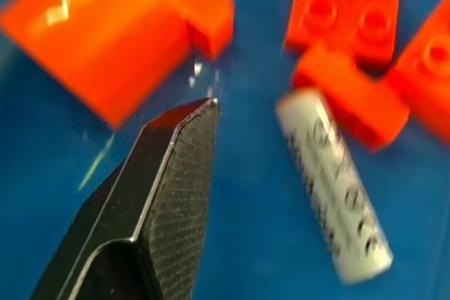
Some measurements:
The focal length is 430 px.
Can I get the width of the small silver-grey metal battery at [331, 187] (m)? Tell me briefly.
Maybe 0.014 m.
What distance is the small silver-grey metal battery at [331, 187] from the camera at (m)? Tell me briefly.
Depth: 0.108 m.
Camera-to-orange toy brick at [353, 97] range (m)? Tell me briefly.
It's about 0.116 m away.
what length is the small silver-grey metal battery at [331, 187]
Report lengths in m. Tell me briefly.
Roughly 0.050 m at its longest.
